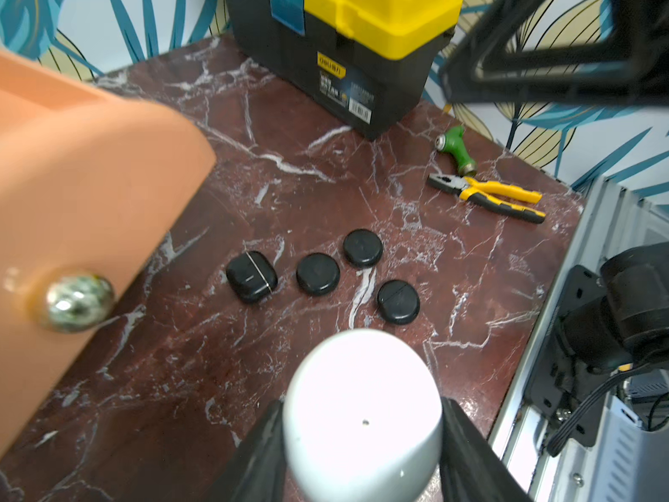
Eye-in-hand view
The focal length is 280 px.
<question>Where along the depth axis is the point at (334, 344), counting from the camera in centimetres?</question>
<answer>9.4 cm</answer>
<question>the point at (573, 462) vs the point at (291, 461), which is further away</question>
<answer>the point at (573, 462)</answer>
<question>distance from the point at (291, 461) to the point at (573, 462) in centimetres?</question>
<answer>32.8 cm</answer>
